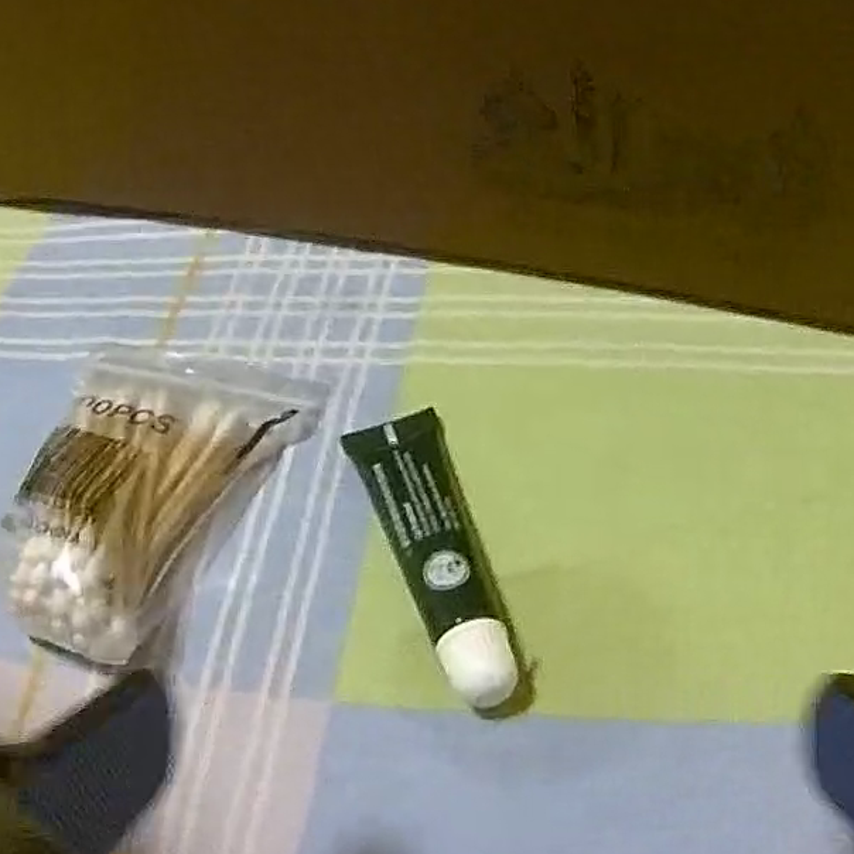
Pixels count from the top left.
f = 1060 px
Provide the 3D position vector of the green tube in the camera's frame, axes x right, y up, z backward, in cm.

(-2.1, -0.8, -25.0)

